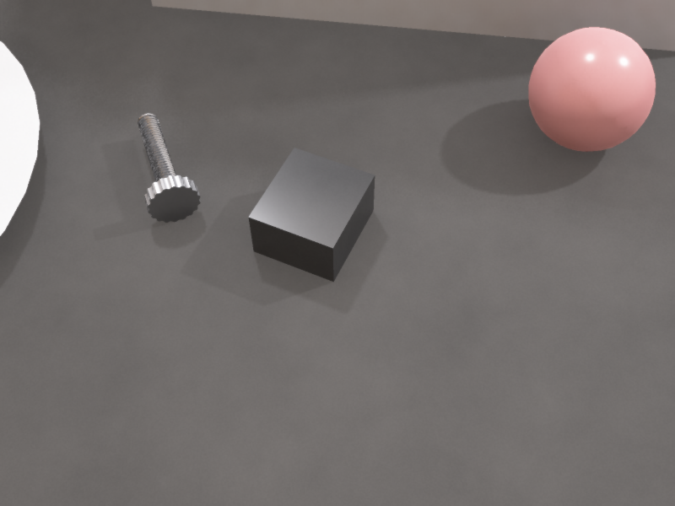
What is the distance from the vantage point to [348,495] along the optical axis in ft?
1.049

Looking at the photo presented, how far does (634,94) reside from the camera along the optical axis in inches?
14.86

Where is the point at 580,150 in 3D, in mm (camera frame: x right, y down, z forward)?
(114, -48, 404)

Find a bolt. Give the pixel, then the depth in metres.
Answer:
[168, 187], 0.377 metres

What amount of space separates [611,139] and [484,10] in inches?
4.38

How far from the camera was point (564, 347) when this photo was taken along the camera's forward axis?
35.5cm

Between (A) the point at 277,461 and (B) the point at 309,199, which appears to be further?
(B) the point at 309,199

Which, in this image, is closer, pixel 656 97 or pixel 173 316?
pixel 173 316

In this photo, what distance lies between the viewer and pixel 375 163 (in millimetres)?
415

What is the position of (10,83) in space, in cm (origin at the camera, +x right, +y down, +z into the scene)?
(-16.2, -8.4, 42.7)

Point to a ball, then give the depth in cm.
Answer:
[591,89], 37.6 cm

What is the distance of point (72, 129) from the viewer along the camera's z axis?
0.430 m

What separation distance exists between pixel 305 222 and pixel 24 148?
0.466 feet

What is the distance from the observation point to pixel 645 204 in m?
0.399

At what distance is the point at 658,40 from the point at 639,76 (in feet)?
0.304

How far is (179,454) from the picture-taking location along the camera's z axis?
33.0 cm

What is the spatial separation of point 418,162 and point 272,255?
88 millimetres

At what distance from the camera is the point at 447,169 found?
412 millimetres

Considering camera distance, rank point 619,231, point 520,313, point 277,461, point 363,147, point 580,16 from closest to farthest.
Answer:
point 277,461 < point 520,313 < point 619,231 < point 363,147 < point 580,16
